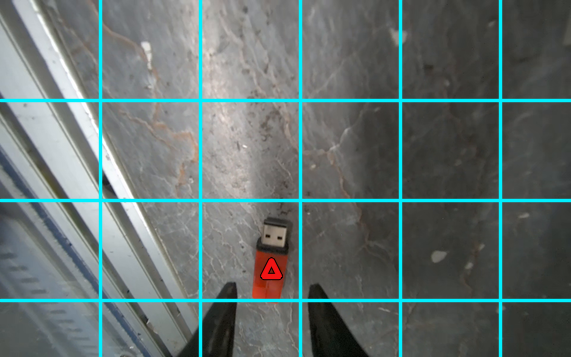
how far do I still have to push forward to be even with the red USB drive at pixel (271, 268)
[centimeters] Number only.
1.5
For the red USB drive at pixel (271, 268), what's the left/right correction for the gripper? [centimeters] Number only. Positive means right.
-0.3
